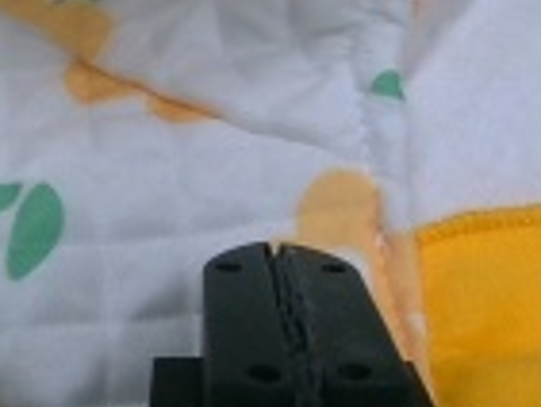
> Would the surface at [232, 324] be more than 1.8 in from the camera in this shot?
yes
> Would the surface at [339, 97] be more than 9 in from the camera in this shot?
no
> Would the surface at [523, 343] be more than 2 in from the camera in this shot?
yes
> Would the surface at [285, 97] be more than 3 in from the camera in this shot?
yes
> Would the surface at [247, 132] be more than 2 in from the camera in this shot?
yes
> Would the surface at [40, 136] be more than 9 in from the camera in this shot?
no
> I need the actual distance from the surface at [232, 324] to the surface at [147, 247], not the on-screen one.
0.7 in
> Along the viewing direction, how far away is the surface at [147, 247]?
3.7 in
